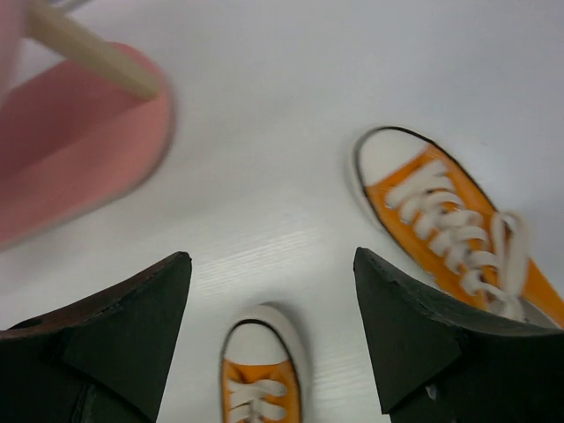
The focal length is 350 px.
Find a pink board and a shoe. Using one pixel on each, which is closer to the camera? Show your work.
Pink board: pixel (81, 141), depth ~ 39.3 cm
Shoe: pixel (265, 379), depth ~ 29.2 cm
Depths: 29.2 < 39.3
Answer: shoe
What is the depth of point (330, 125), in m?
0.345
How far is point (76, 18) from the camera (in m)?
0.445
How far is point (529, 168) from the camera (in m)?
0.295
